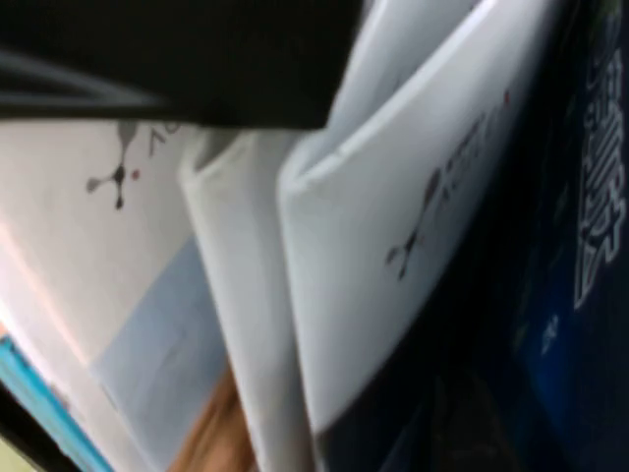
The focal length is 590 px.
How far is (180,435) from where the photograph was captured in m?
0.171

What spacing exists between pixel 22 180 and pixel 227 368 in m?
0.106

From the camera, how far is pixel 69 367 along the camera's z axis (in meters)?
0.116

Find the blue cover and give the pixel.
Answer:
(580,247)

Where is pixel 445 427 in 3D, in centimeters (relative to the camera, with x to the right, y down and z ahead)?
(2.1, 2.7, 8.8)

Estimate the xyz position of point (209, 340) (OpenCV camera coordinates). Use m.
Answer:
(-0.027, 0.027, 0.165)

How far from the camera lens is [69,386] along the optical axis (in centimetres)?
12.1

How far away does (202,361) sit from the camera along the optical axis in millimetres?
166

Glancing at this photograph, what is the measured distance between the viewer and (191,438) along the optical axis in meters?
0.178

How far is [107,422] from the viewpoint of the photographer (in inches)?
5.37

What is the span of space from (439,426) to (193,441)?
110 millimetres

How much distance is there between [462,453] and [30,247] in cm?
7.3

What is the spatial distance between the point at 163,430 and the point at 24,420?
0.557ft

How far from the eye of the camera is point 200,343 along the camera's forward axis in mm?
161

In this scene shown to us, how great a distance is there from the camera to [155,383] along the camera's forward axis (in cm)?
14.6
